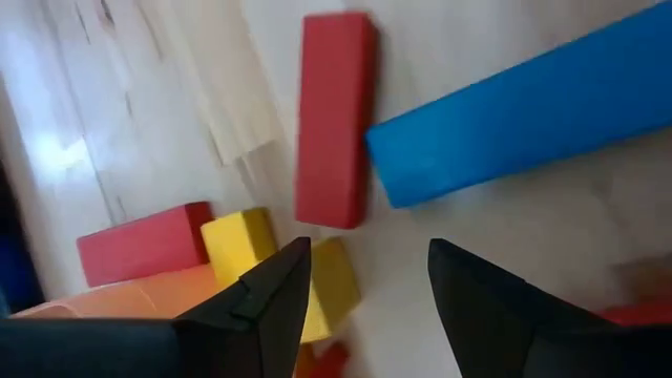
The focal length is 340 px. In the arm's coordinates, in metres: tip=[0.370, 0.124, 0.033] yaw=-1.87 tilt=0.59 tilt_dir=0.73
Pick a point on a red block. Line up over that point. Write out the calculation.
Red block: pixel (333, 119)
Where the gripper would land: (396, 239)
Offset right in the picture ≈ -0.017 m
Offset up in the picture ≈ 0.045 m
Picture right, in the arm's axes = (cos(yaw), sin(yaw)) = (cos(-1.87), sin(-1.87)) = (-0.295, -0.956)
Picture up, in the arm's axes = (-sin(yaw), cos(yaw)) = (0.956, -0.295)
Move = offset right × picture right + offset up × picture up = -0.017 × (-0.295, -0.956) + 0.045 × (0.956, -0.295) = (0.048, 0.003) m
Target = tip + move = (0.370, 0.124) + (0.048, 0.003) = (0.418, 0.127) m
Distance to move = √(0.048² + 0.003²) = 0.048 m
Already lined up (within 0.02 m)? 0.048 ≥ 0.02, so no
